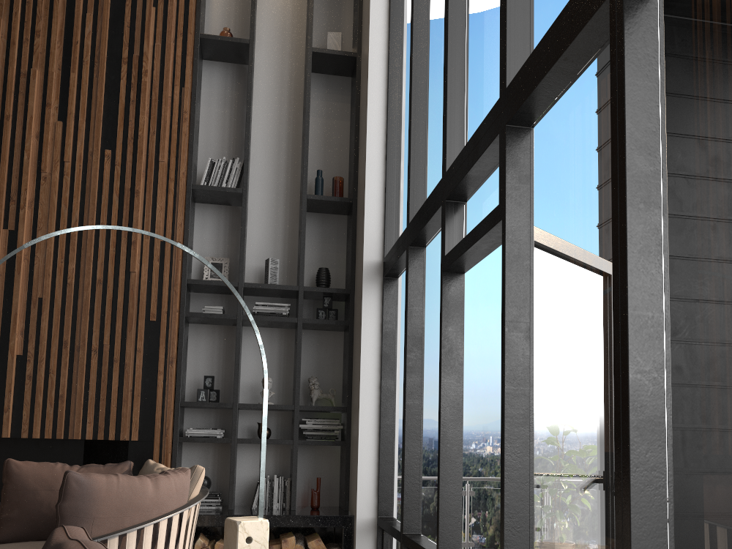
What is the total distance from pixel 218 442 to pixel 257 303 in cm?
122

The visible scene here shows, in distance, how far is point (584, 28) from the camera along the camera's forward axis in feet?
7.07

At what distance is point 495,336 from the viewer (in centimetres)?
2493

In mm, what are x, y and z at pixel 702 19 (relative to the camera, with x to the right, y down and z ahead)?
(843, -629, 1730)

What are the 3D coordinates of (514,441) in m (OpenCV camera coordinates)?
(0.58, 0.65, 2.44)

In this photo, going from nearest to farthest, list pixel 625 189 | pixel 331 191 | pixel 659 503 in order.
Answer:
pixel 659 503
pixel 625 189
pixel 331 191

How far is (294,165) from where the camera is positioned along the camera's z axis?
616cm

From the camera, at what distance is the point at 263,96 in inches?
247

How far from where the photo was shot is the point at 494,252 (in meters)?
25.8

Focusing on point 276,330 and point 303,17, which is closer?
point 276,330

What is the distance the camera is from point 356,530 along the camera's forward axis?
4712 mm

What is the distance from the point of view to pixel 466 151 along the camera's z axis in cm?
326

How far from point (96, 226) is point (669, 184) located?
10.7ft

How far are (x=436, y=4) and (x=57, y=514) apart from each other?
12.7 ft

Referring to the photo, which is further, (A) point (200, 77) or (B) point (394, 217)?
(A) point (200, 77)

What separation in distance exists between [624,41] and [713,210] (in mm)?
586

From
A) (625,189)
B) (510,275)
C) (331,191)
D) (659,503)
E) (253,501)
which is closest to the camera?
(659,503)

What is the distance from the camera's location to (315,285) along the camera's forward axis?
5.92m

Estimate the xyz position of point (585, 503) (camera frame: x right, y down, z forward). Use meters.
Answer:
(0.71, 0.73, 1.98)

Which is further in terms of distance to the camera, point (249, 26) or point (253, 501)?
point (249, 26)

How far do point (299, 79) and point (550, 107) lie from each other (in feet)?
13.7

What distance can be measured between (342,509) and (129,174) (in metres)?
3.26

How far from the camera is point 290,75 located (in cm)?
637
